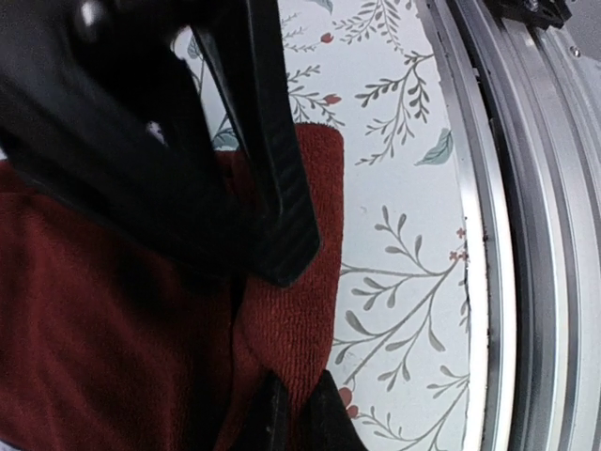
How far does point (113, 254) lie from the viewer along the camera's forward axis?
0.119 metres

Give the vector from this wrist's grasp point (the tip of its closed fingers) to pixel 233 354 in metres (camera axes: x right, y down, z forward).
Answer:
(-0.022, -0.007, 0.006)

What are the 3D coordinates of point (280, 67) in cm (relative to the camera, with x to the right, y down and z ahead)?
(-0.4, -3.3, 6.4)

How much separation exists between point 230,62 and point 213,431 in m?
0.118

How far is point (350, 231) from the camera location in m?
0.127

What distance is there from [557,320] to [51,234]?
243 millimetres

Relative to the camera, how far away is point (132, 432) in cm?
9.8

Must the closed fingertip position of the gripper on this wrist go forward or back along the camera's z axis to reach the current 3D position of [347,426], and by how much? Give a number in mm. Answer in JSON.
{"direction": "back", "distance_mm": 31}

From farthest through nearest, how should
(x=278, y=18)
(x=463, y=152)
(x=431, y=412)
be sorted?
(x=463, y=152) > (x=431, y=412) > (x=278, y=18)

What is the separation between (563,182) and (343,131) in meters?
0.123

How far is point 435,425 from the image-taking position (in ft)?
0.341

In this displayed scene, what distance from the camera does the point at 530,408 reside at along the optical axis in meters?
0.114

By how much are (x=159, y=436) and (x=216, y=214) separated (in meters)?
0.101

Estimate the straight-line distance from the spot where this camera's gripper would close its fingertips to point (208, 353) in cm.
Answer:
3.4

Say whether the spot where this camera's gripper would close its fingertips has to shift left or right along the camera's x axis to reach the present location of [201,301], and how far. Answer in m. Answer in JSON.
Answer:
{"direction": "left", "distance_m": 0.036}

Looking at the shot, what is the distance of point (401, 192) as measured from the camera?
13.0 cm

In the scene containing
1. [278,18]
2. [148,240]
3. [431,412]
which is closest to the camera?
[278,18]

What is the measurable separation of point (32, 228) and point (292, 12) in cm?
18.7

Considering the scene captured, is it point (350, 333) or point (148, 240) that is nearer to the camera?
point (148, 240)

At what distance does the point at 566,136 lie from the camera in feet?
0.442

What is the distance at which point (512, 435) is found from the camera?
0.376ft

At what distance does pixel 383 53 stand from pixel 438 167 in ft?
0.232

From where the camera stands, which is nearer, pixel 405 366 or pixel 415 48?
pixel 405 366

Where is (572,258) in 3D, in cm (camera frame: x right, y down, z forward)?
(13.7, 1.9, 11.8)

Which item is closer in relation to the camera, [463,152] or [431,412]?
[431,412]

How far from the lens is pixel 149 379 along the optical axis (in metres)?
0.103

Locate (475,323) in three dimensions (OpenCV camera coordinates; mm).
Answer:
(76, 43, 117)
